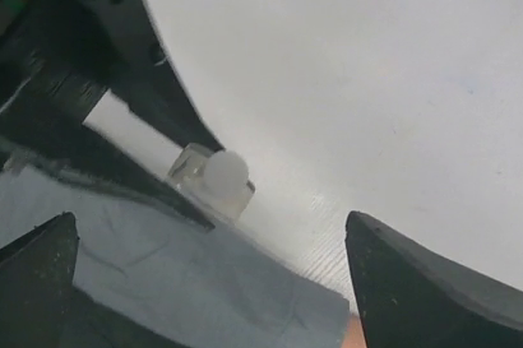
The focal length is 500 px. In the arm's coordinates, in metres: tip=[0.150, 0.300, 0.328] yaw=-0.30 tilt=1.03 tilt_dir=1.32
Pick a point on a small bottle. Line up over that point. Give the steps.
Small bottle: at (212, 177)
Where the gripper would land: (246, 232)
Gap right in the picture ≈ -0.002 m
Gap up in the picture ≈ 0.017 m
Picture right, in the arm's axes = (cos(yaw), sin(yaw)) = (cos(-0.30), sin(-0.30)) = (0.955, -0.296)
Picture up, in the arm's axes = (-sin(yaw), cos(yaw)) = (0.296, 0.955)
Move = gap right · picture right + gap up · picture up = -0.002 · (0.955, -0.296) + 0.017 · (0.296, 0.955) = (0.003, 0.017) m
New position = tip + move = (0.150, 0.300) + (0.003, 0.017) = (0.153, 0.317) m
Length of the move = √(0.003² + 0.017²) = 0.017 m
Lined up before the move (within 0.02 m)? 0.017 < 0.02, so yes
